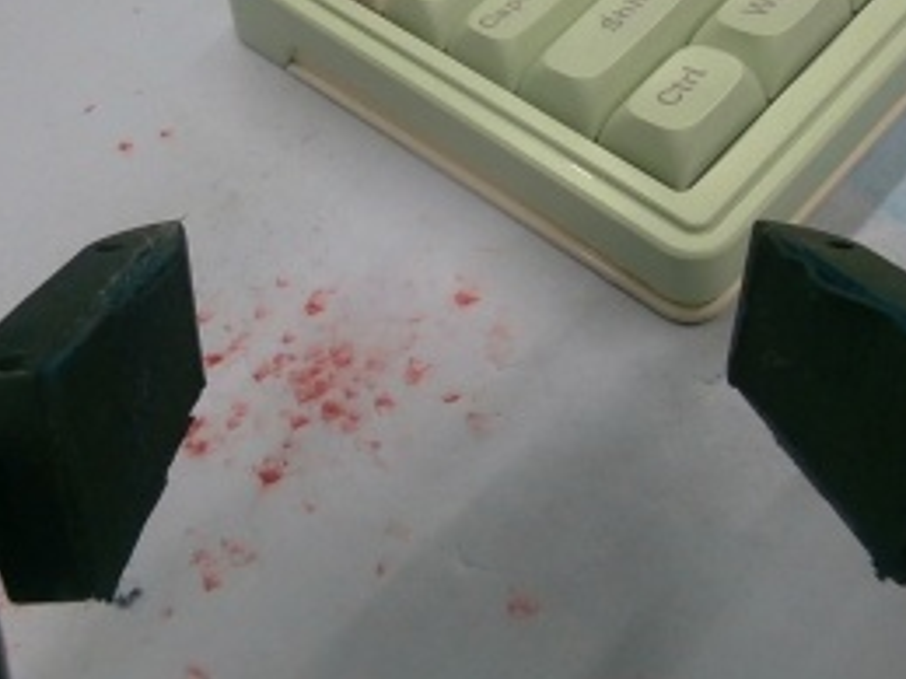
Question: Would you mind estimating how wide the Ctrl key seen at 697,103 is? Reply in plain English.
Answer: The estimated width of the Ctrl key seen at 697,103 is 1 inch.

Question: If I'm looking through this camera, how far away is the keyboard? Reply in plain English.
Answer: From the viewpoint of this photo, the keyboard is 5 inches away.

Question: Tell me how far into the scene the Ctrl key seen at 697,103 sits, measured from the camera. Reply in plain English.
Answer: The depth of the Ctrl key seen at 697,103 is 5 inches.

